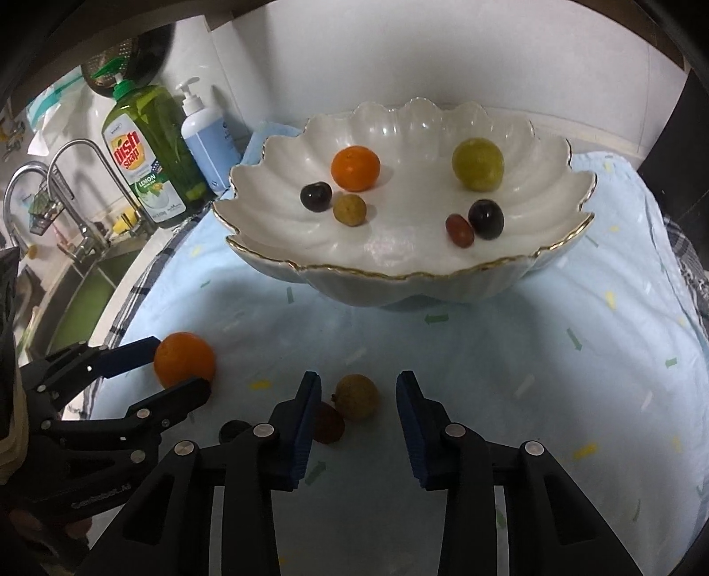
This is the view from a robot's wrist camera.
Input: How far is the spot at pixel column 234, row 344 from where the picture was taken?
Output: 18 cm
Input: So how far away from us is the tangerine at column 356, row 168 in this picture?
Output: 22 cm
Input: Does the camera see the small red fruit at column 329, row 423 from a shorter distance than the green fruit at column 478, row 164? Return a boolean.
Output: true
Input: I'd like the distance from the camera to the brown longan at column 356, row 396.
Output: 12 cm
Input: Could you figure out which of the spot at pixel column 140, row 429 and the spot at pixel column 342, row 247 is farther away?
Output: the spot at pixel column 342, row 247
